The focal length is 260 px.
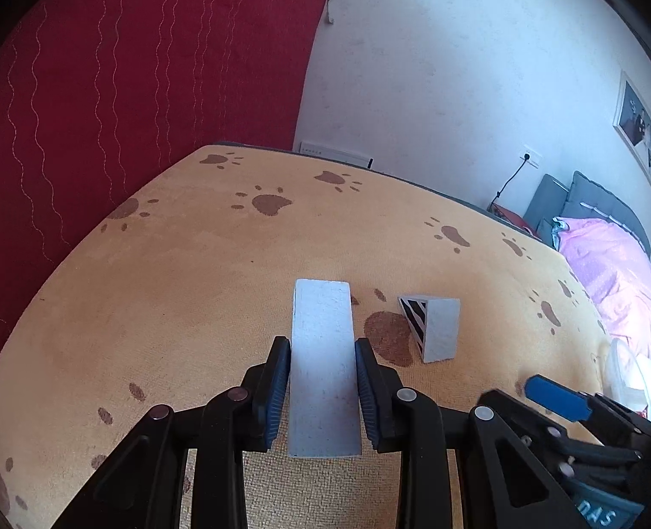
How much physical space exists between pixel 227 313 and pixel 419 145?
1.445 m

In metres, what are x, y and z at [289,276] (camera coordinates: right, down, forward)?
(-0.026, 0.008, 0.188)

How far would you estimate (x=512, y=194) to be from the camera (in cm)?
131.7

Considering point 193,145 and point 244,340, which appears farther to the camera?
point 193,145

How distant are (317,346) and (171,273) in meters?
0.121

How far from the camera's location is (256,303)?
6.43 inches

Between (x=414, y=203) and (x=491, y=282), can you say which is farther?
(x=414, y=203)

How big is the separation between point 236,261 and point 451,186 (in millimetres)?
1515

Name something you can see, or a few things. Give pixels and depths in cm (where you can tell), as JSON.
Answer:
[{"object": "long white block", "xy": [323, 362], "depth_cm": 11.0}, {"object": "pink blanket", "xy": [610, 260]}, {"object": "orange paw-print cloth", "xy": [170, 311], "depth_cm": 14.2}, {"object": "clear plastic bowl", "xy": [623, 367]}]

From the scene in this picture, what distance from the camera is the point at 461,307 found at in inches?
8.03

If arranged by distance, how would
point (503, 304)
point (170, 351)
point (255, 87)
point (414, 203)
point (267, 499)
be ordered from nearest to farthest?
point (267, 499), point (170, 351), point (503, 304), point (414, 203), point (255, 87)

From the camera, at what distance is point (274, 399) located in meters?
0.079

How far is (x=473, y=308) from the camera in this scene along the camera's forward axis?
0.677 feet

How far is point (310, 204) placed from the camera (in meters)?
0.271

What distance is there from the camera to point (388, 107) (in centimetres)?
118.7

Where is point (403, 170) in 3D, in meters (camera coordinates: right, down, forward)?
(0.442, -0.537, 1.385)

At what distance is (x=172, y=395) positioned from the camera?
10.5cm

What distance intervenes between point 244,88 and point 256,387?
2.018ft
